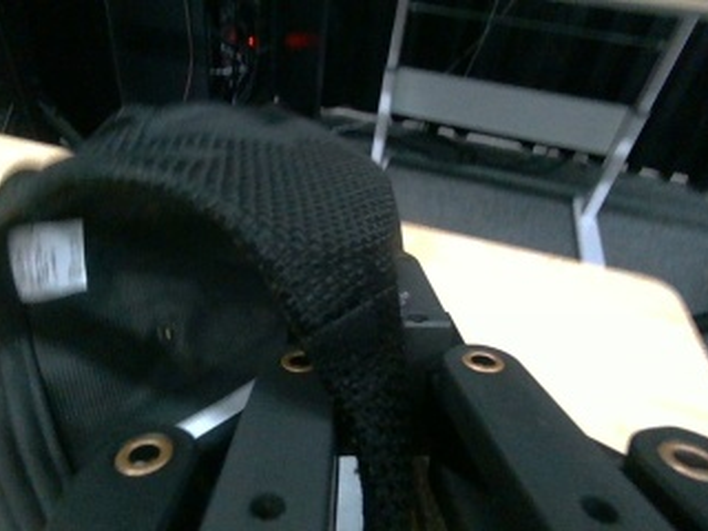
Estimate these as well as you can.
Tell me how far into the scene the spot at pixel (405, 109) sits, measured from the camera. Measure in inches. 65.3 in
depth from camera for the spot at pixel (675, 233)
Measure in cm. 176.4 cm
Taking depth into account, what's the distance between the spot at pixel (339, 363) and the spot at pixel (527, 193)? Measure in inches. 76.7 in
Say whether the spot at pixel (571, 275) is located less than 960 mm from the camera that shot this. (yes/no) yes
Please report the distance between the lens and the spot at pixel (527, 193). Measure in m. 1.886 m
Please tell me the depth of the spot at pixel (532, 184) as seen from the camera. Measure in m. 1.903 m
